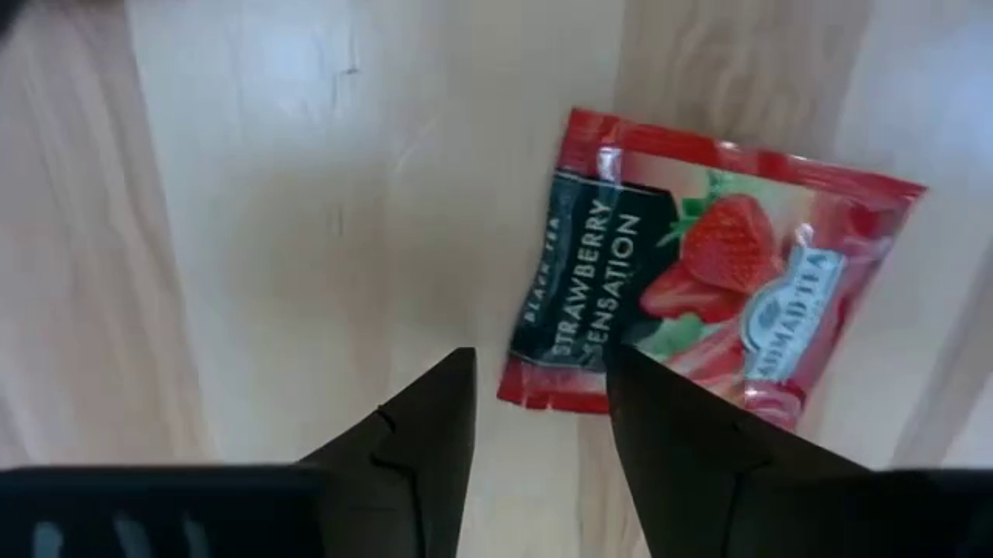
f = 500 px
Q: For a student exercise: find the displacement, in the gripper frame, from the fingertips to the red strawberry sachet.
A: 36 mm right, then 28 mm up, then 5 mm forward
